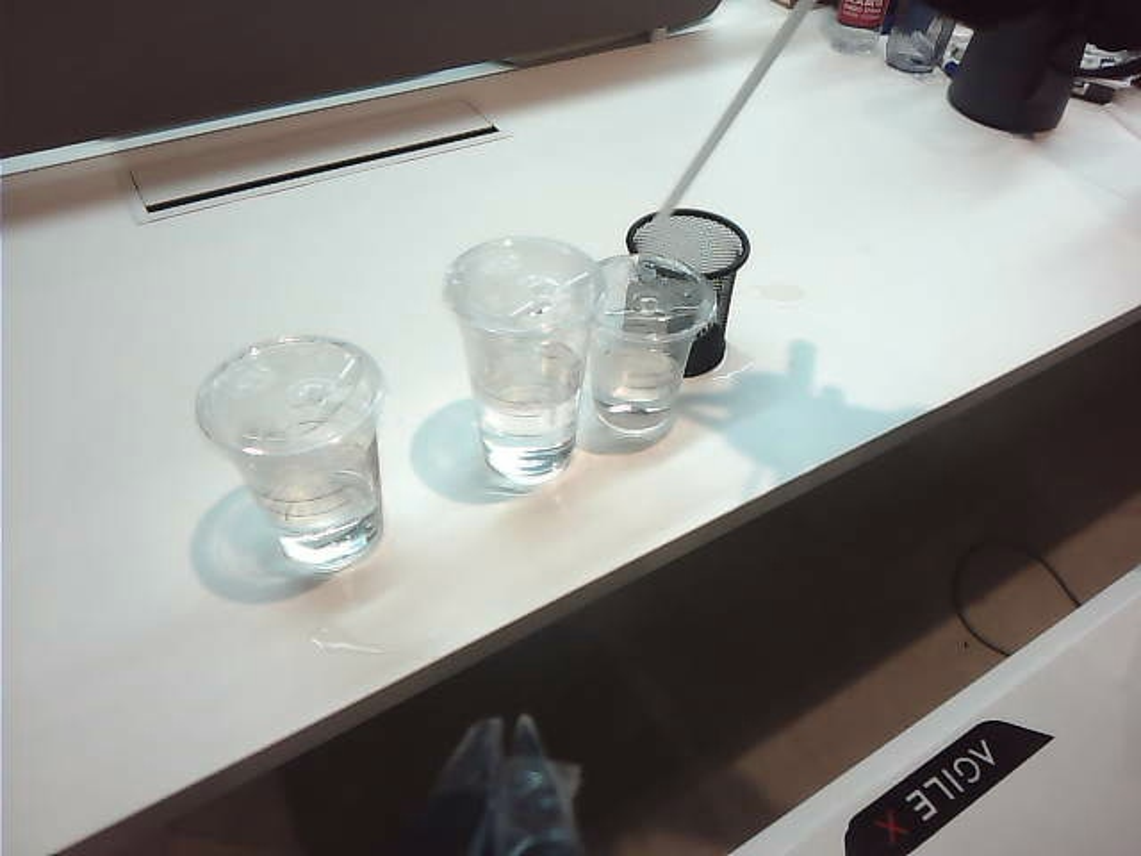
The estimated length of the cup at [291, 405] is 5.4 inches.
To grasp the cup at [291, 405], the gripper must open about 3.4 inches.
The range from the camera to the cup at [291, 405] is 17.1 inches.
